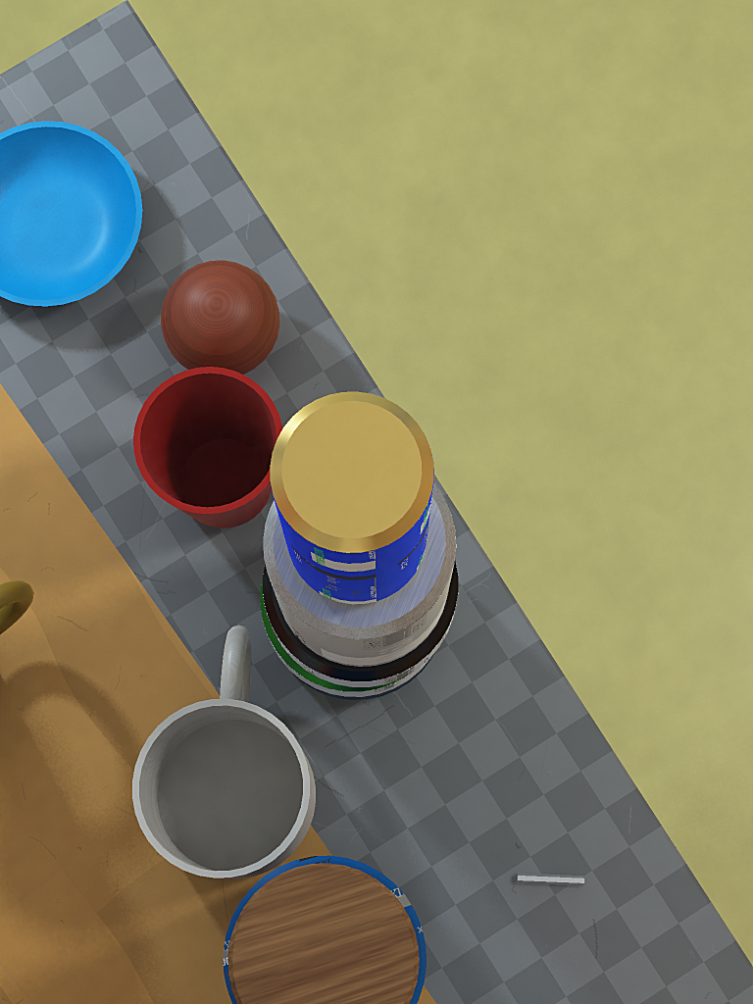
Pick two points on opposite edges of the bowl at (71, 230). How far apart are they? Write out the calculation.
Physical size ≈ 9.0 cm
Endpoints: (71, 124), (71, 301)
Size in the image = 301 - 124 = 177 px
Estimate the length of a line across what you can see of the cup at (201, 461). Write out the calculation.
Physical size ≈ 6.8 cm
Endpoints: (192, 517), (218, 368)
Size in the image = √((218 - 192)² + (517 - 368)²) = 151 px
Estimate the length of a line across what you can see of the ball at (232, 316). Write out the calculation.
Physical size ≈ 5.5 cm
Endpoints: (162, 310), (278, 321)
Size in the image = √((278 - 162)² + (321 - 310)²) = 117 px
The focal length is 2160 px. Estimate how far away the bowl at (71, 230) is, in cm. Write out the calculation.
Distance from the camera = focal length × physical size / size in the image = 2160 × 9.0 / 177 = 109.8 cm
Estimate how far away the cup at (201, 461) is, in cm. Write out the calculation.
Distance from the camera = focal length × physical size / size in the image = 2160 × 6.8 / 151 = 97.3 cm
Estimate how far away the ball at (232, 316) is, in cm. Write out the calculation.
Distance from the camera = focal length × physical size / size in the image = 2160 × 5.5 / 117 = 101.5 cm
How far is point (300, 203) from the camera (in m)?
1.891
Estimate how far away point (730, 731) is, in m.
1.808
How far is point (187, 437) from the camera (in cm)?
102.5
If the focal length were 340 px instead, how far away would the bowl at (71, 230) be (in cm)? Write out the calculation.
Distance from the camera = focal length × physical size / size in the image = 340 × 9.0 / 177 = 17.3 cm
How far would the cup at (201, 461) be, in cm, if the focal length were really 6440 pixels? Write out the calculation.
Distance from the camera = focal length × physical size / size in the image = 6440 × 6.8 / 151 = 290.0 cm
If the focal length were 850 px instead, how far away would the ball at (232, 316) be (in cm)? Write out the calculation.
Distance from the camera = focal length × physical size / size in the image = 850 × 5.5 / 117 = 40.0 cm
